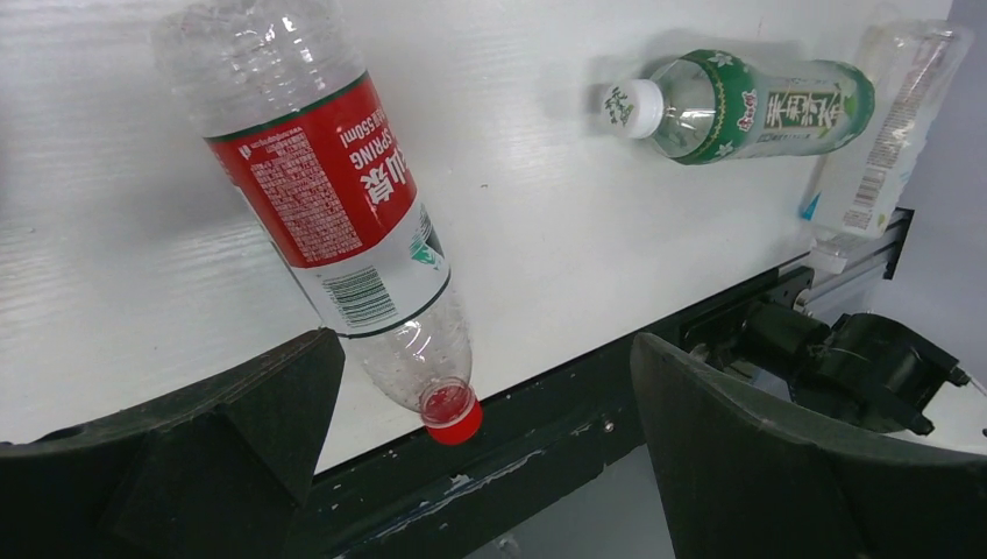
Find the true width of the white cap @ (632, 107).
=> 32 mm
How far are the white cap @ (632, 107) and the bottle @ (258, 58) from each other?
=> 180 mm
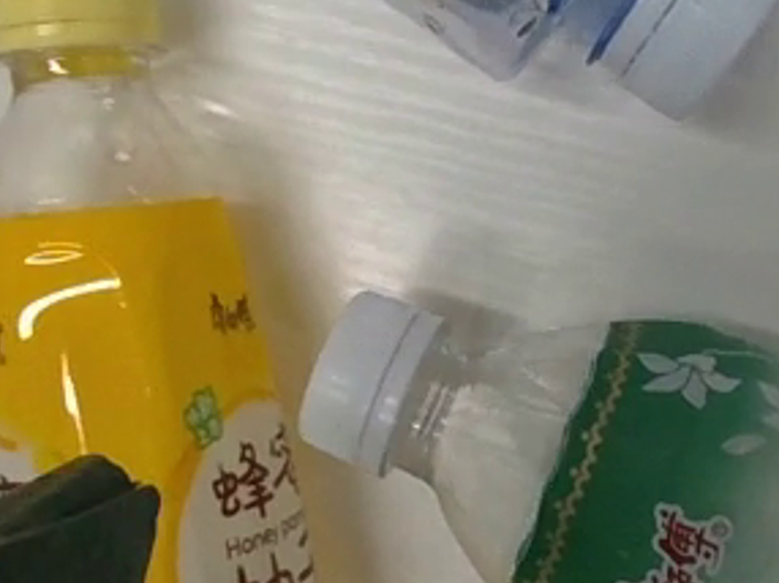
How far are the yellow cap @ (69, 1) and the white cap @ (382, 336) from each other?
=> 81 mm
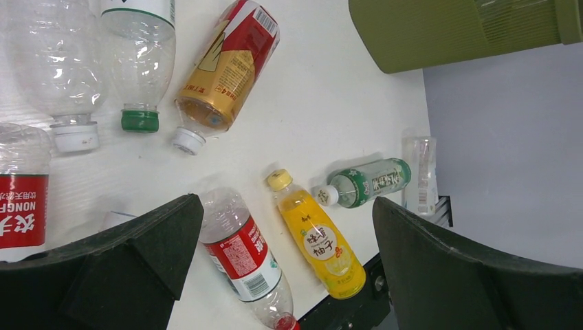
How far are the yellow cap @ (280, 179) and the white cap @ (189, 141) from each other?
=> 135 mm
